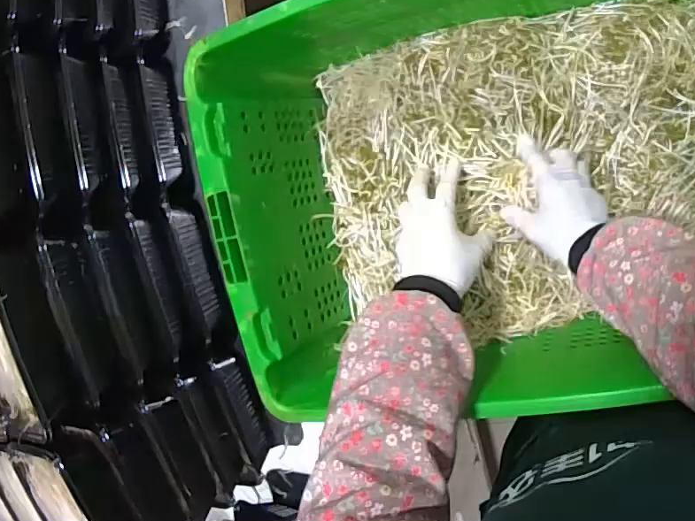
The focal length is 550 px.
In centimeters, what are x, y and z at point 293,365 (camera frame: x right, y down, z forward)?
(-6.0, 11.3, 58.2)

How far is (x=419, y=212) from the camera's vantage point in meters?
0.539

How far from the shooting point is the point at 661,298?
1.149ft

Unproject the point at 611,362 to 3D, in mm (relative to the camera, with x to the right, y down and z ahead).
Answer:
(244, 99, 463)

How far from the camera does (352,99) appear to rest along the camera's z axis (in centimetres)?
65.0

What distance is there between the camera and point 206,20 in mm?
596

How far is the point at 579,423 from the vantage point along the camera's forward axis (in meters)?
0.459

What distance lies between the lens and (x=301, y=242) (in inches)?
24.33

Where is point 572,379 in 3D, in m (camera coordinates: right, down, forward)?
(0.203, 0.111, 0.461)

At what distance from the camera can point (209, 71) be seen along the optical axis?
1.707ft

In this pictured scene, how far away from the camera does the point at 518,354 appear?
0.532m

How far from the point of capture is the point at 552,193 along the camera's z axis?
49.8 centimetres
